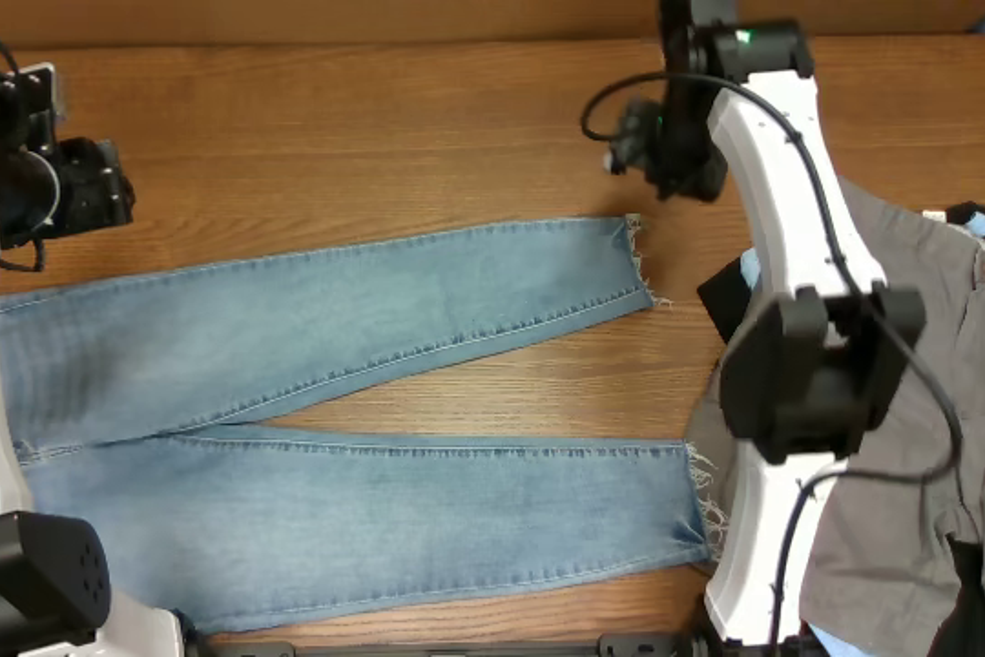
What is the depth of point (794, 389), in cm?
53.5
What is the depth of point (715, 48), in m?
0.609
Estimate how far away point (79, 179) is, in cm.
63.1
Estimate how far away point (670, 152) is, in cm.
75.3
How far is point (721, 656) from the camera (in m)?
0.674
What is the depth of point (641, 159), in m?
0.788
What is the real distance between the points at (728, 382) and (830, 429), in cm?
7.2
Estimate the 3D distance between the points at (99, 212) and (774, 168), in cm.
48.7
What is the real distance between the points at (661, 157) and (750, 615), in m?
0.403
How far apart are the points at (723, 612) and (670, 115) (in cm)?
41.6
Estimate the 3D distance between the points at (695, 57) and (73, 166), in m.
0.475
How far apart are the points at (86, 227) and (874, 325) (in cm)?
56.6
